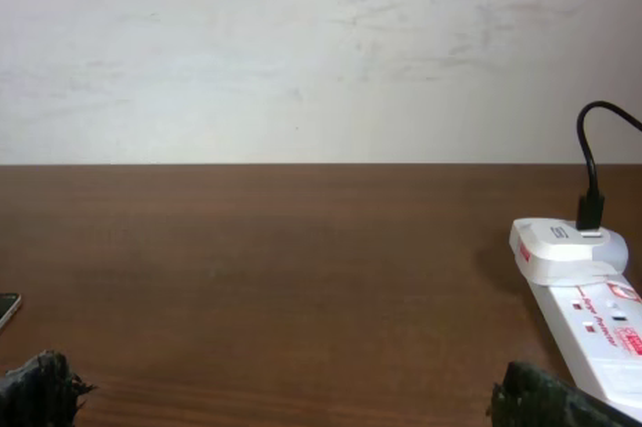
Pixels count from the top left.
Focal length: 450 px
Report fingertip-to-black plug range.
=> 13.0 inches.
